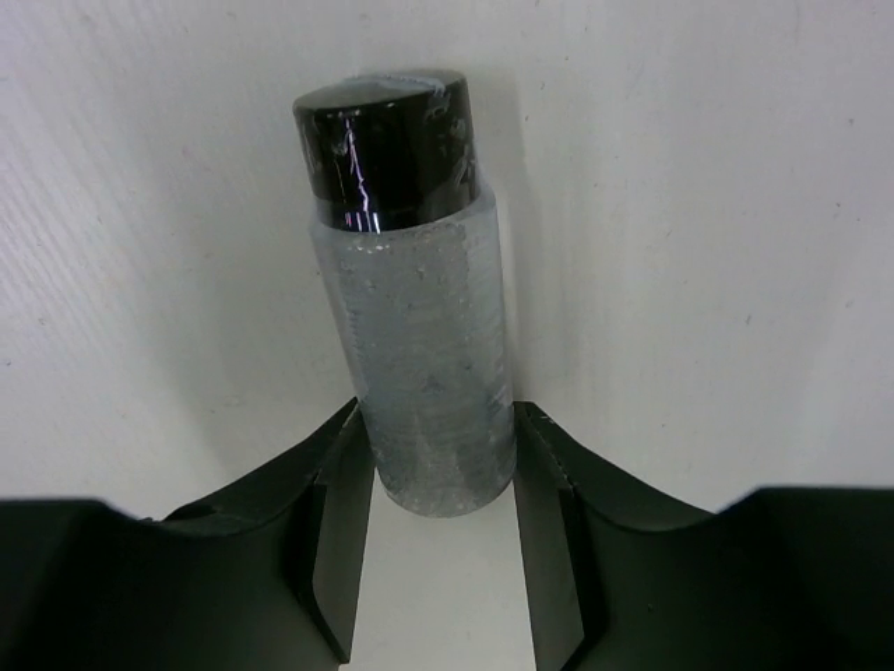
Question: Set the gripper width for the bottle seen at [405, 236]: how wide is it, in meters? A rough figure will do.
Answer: 0.03

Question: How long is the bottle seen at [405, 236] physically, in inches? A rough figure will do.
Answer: 4

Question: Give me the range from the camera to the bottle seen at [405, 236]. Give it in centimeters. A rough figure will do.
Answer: 9

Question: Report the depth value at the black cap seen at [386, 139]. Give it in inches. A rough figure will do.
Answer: 3

